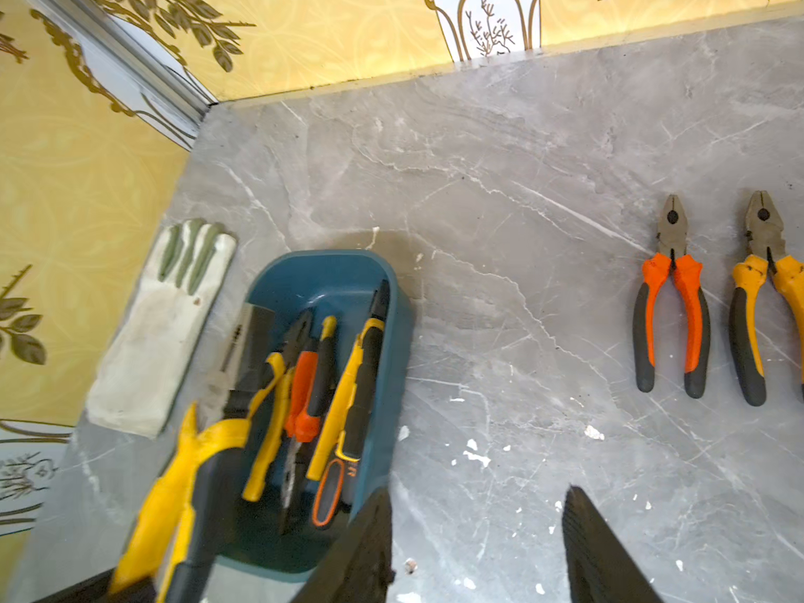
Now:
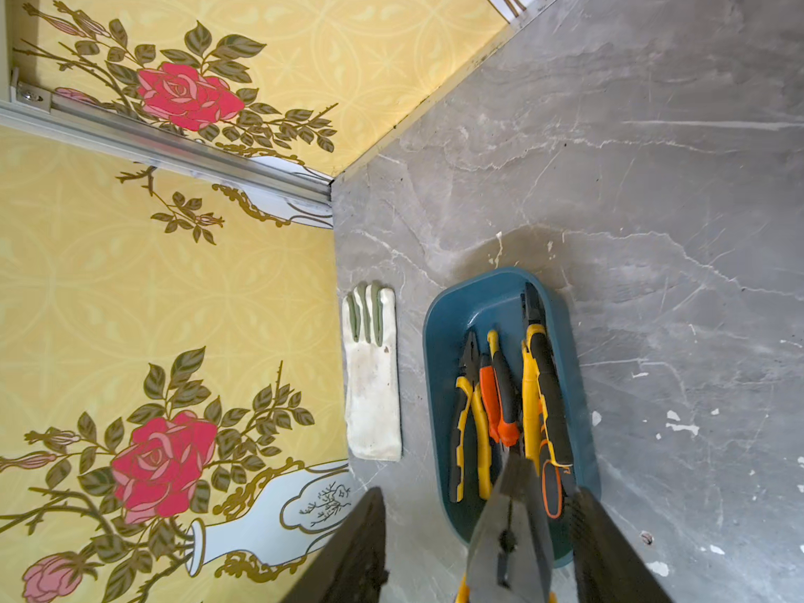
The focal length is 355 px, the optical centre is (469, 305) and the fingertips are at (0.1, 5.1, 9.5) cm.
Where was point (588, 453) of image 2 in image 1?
[381, 464]
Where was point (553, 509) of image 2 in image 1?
[321, 515]
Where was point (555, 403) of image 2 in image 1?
[365, 396]
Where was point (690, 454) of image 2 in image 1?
[475, 484]
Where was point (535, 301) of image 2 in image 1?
[385, 298]
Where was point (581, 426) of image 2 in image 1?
[384, 434]
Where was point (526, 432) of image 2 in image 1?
[326, 427]
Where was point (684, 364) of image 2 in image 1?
[495, 399]
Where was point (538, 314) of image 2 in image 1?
[382, 311]
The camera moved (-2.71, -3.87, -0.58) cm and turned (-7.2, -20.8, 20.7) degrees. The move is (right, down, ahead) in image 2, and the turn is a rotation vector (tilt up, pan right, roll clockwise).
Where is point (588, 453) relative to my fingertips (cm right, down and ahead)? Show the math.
In image 1: (381, 464)
Lens distortion: small
Corrected for the turn = (381, 464) rotated by (7.2, 20.8, -20.7) degrees = (562, 411)
Disparity in y = 411 − 453 = -42 px
Pixels from centre = 411 − 305 = 106 px
Depth = (focal length × move down − pixels from centre × move ahead) ÷ disparity = (355 × (-3.87) − 106 × (-0.58)) ÷ (-42) = (-1373.85 − (-61.48)) ÷ (-42) = -1312.37 ÷ (-42) = 31.2 cm
Right of the camera ≈ 10.4 cm
Down from the camera ≈ 12.1 cm
Offset = (right, down, depth) − fingertips = (10.4, 12.1, 31.2) − (0.1, 5.1, 9.5) = (10.3, 7.0, 21.7) cm
Between the fingers? no
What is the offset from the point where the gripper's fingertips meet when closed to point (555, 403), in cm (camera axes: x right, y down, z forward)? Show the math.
In image 1: (365, 396)
Lens distortion: small
Corrected for the turn = (365, 396) rotated by (7.2, 20.8, -20.7) degrees = (524, 355)
Disparity in y = 355 − 403 = -48 px
Pixels from centre = 355 − 305 = 50 px
Depth = (focal length × move down − pixels from centre × move ahead) ÷ disparity = (355 × (-3.87) − 50 × (-0.58)) ÷ (-48) = (-1373.85 − (-29)) ÷ (-48) = -1344.85 ÷ (-48) = 28.0 cm
Right of the camera ≈ 6.8 cm
Down from the camera ≈ 7.2 cm
Offset = (right, down, depth) − fingertips = (6.8, 7.2, 28.0) − (0.1, 5.1, 9.5) = (6.7, 2.1, 18.5) cm
Between the fingers? no
